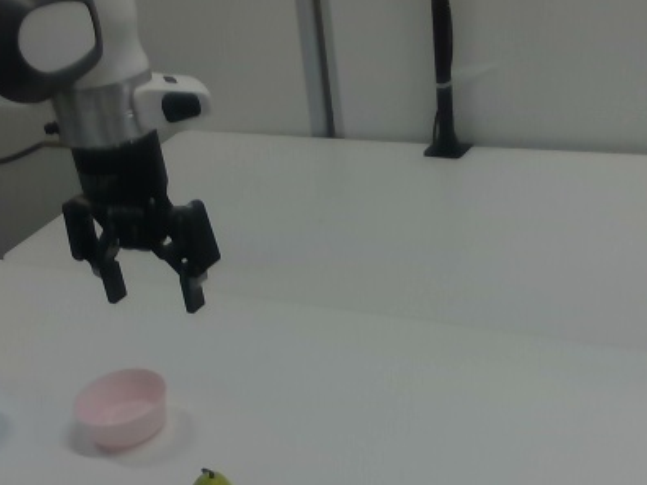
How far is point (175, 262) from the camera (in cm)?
87.6
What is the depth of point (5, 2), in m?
0.69
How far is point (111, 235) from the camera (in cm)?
88.7
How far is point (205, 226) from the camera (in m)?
0.86
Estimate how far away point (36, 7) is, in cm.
69.7
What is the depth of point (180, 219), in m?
0.85
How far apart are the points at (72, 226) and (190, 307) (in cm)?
13.5
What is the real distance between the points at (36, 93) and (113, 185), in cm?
12.3
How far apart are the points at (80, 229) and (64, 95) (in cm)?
15.2
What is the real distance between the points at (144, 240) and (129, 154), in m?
0.08
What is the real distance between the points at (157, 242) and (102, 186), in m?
0.07
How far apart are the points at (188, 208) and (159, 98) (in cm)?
9.4
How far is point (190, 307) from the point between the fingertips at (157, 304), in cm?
4.9
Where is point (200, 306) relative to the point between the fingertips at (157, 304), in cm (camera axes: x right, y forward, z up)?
4.4, -3.4, -0.3
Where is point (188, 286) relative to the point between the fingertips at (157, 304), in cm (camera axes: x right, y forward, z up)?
3.4, -4.3, 1.4
